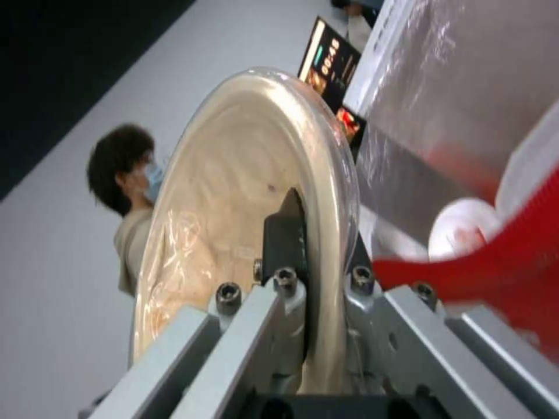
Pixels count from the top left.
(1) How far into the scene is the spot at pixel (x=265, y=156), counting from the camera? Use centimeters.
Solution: ~16.4 cm.
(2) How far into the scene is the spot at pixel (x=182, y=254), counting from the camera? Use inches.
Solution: ~7.7 in.
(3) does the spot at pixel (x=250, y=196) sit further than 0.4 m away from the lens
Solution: No.
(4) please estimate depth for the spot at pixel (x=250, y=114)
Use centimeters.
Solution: ~15.9 cm.
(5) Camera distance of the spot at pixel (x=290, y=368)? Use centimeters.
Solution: ~10.6 cm.
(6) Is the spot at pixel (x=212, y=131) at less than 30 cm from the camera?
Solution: Yes.
